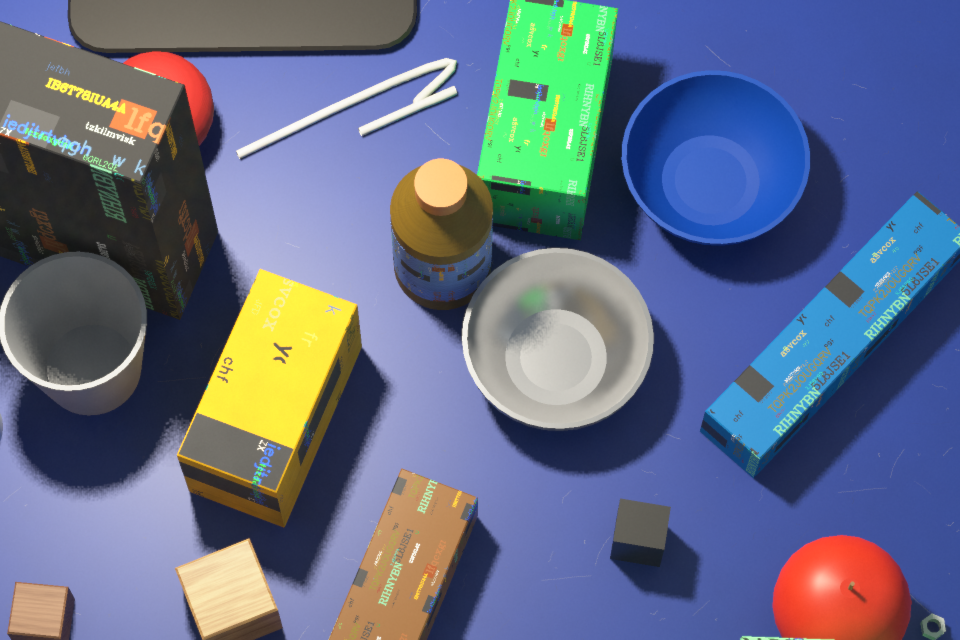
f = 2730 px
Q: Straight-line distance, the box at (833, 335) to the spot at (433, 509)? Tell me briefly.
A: The estimated distance from the spot at (433, 509) to the box at (833, 335) is 0.26m.
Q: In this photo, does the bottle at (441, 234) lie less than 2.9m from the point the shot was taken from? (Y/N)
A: Y
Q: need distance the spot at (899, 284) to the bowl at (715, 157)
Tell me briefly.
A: The bowl at (715, 157) lies at a distance from the spot at (899, 284) of about 0.15m.
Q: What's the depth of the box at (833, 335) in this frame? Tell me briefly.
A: Measured from the camera, the box at (833, 335) is 1.61m away.
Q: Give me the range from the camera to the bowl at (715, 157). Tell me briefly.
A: The estimated depth of the bowl at (715, 157) from the camera is 1.69m.
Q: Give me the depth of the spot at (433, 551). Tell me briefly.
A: The spot at (433, 551) has a depth from the camera of 1.57m.
